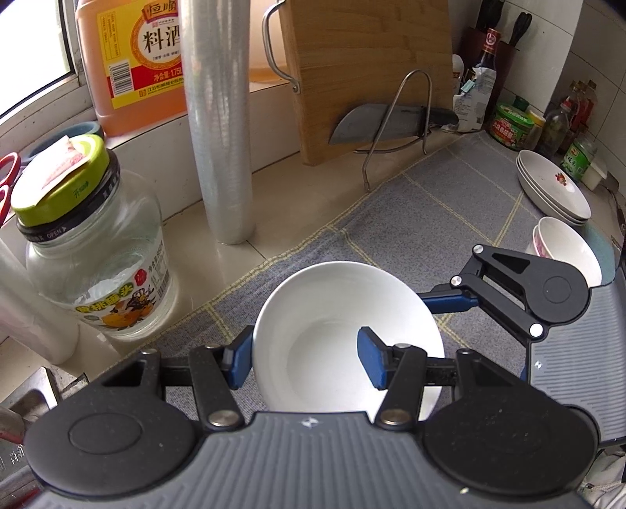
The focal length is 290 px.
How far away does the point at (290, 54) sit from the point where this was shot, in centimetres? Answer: From the viewpoint of this photo, the point at (290, 54) is 20.4 centimetres away.
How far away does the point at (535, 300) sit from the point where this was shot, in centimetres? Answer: From the viewpoint of this photo, the point at (535, 300) is 12.0 centimetres away.
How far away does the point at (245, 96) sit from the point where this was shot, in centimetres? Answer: From the viewpoint of this photo, the point at (245, 96) is 18.2 centimetres away.
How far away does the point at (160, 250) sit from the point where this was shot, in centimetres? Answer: From the viewpoint of this photo, the point at (160, 250) is 19.0 centimetres away.
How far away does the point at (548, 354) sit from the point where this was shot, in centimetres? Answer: From the viewpoint of this photo, the point at (548, 354) is 10.0 centimetres away.
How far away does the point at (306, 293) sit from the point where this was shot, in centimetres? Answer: From the viewpoint of this photo, the point at (306, 293) is 16.7 centimetres away.
